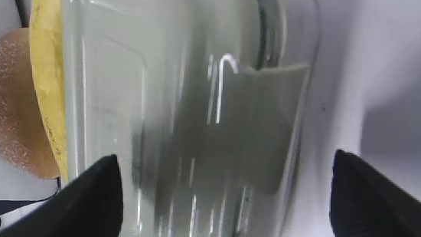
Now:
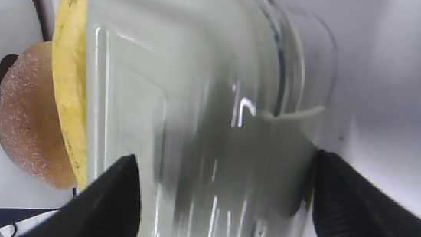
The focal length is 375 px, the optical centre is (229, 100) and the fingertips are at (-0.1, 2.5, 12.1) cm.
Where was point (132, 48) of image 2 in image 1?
[107, 15]
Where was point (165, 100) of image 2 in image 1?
[143, 66]
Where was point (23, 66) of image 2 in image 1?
[0, 52]
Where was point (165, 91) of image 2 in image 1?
[143, 57]
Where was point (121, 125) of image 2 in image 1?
[100, 101]
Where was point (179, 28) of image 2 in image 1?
out of view
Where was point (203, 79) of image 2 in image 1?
[180, 39]
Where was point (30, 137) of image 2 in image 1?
[9, 125]
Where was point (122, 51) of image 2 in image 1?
[97, 19]
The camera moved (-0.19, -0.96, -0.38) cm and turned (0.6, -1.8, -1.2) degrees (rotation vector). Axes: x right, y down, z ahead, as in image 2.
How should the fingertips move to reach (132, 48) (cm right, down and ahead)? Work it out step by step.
Match in image 1: (107, 15)
Lens distortion: small
Without the rotation = (107, 15) rotated by (-0.6, 1.8, 1.2) degrees = (122, 18)
Parallax in y = 18 - 48 = -30 px
Pixels from centre = 18 - 100 = -82 px
Depth = (focal length * move down - pixels from centre * move ahead) / parallax = (375 * (-0.96) - (-82) * (-0.38)) / (-30) = (-360 - 31.16) / (-30) = -391.16 / (-30) = 13.0 cm
Right of the camera = (x - centre x) * depth / focal length = (132 - 229) * 13.0 / 375 = -3.4 cm
Down from the camera = (y - centre y) * depth / focal length = (48 - 100) * 13.0 / 375 = -1.8 cm
Offset = (right, down, depth) - fingertips = (-3.4, -1.8, 13.0) - (-0.1, 2.5, 12.1) = (-3.3, -4.3, 0.9) cm
Would the fingertips close on that exact spot? no
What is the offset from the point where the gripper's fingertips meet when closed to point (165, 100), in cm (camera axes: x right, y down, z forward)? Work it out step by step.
Match in image 1: (143, 66)
Lens distortion: small
Without the rotation = (143, 66) rotated by (-0.6, 1.8, 1.2) degrees = (156, 69)
Parallax in y = 69 - 100 = -31 px
Pixels from centre = 69 - 100 = -31 px
Depth = (focal length * move down - pixels from centre * move ahead) / parallax = (375 * (-0.96) - (-31) * (-0.38)) / (-31) = (-360 - 11.78) / (-31) = -371.78 / (-31) = 12.0 cm
Right of the camera = (x - centre x) * depth / focal length = (165 - 229) * 12.0 / 375 = -2.0 cm
Down from the camera = (y - centre y) * depth / focal length = (100 - 100) * 12.0 / 375 = 0.0 cm
Offset = (right, down, depth) - fingertips = (-2.0, 0.0, 12.0) - (-0.1, 2.5, 12.1) = (-1.9, -2.5, -0.1) cm
Would the fingertips close on that exact spot? no
